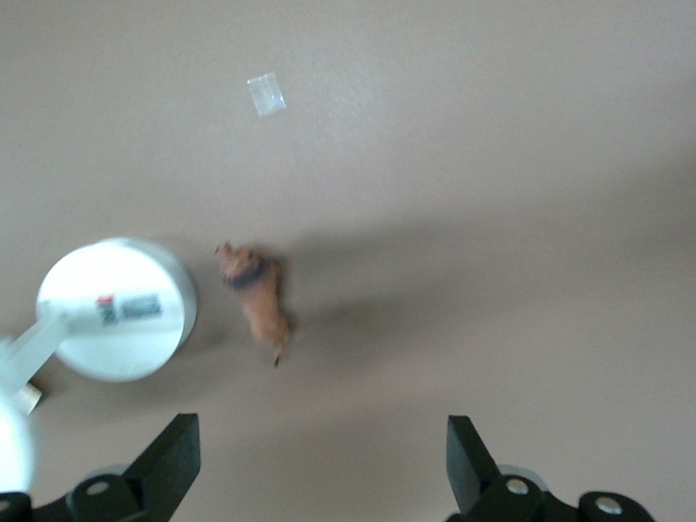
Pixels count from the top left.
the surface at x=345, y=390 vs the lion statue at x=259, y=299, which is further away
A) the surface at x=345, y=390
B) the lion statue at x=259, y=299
A

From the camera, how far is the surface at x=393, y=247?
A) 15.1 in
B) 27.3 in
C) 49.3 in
A

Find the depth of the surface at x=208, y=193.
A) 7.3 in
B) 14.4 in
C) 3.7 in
B

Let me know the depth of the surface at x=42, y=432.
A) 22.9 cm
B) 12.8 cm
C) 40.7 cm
C

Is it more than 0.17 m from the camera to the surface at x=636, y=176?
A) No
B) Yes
B

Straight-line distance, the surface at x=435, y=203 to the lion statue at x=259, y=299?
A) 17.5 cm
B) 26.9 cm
A

